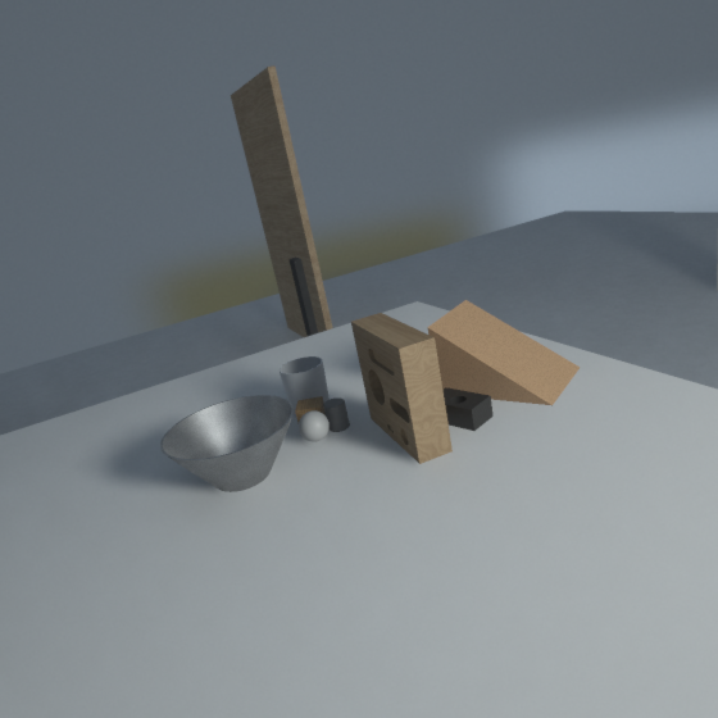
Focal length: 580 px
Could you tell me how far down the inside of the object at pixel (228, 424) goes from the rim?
~2.9 inches.
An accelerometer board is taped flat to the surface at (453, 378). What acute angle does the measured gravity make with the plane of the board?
~0 deg.
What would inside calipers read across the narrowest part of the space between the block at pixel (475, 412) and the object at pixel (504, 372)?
~1.4 inches.
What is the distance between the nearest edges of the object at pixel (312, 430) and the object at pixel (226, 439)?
~1.3 inches.
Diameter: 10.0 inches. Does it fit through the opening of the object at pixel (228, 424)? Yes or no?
No.
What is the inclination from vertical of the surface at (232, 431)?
~33 deg.
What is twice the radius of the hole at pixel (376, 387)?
~2.0 inches.
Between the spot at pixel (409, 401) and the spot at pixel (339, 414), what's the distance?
~6.6 inches.
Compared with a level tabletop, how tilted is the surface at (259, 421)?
~57 deg.
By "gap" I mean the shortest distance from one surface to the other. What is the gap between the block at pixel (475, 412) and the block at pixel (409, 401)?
~0.7 inches.
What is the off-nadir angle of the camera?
~70 deg.
